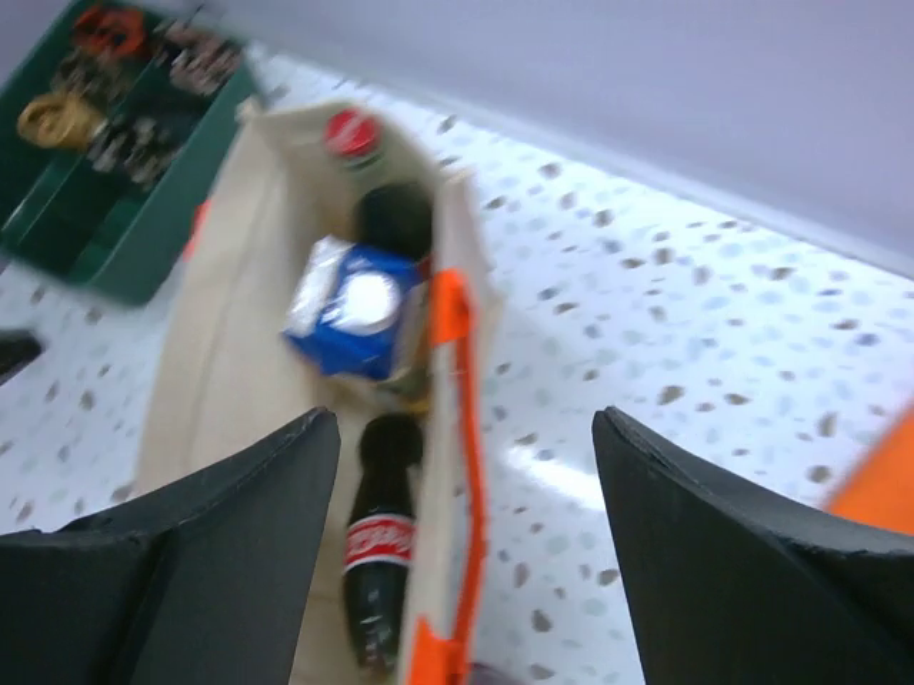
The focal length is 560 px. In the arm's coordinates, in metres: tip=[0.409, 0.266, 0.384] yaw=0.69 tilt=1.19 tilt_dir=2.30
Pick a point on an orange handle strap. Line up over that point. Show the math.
Orange handle strap: pixel (439, 660)
Where the gripper would land: (510, 500)
Gap right in the image ~ -0.031 m
Gap up in the image ~ -0.089 m
Image right, in the arm's axes = (cos(yaw), sin(yaw)) = (cos(0.69), sin(0.69)) = (0.771, 0.637)
Image up, in the arm's axes = (-sin(yaw), cos(yaw)) = (-0.637, 0.771)
Move = gap right * image right + gap up * image up = -0.031 * (0.771, 0.637) + (-0.089) * (-0.637, 0.771) = (0.033, -0.088) m
Target = tip + move = (0.409, 0.266) + (0.033, -0.088) = (0.442, 0.178) m
Length of the move = sqrt(0.033**2 + (-0.088)**2) = 0.094 m
Already lined up (within 0.02 m)? 0.094 >= 0.02, so no
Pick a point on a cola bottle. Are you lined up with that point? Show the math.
Cola bottle: pixel (382, 521)
Where the gripper would land: (510, 500)
Gap right in the image ~ -0.087 m
Gap up in the image ~ -0.020 m
Image right, in the arm's axes = (cos(yaw), sin(yaw)) = (cos(0.69), sin(0.69)) = (0.771, 0.637)
Image up, in the arm's axes = (-sin(yaw), cos(yaw)) = (-0.637, 0.771)
Move = gap right * image right + gap up * image up = -0.087 * (0.771, 0.637) + (-0.020) * (-0.637, 0.771) = (-0.054, -0.071) m
Target = tip + move = (0.409, 0.266) + (-0.054, -0.071) = (0.355, 0.195) m
Length of the move = sqrt((-0.054)**2 + (-0.071)**2) = 0.089 m
Lined up (within 0.02 m)? 0.089 >= 0.02, so no
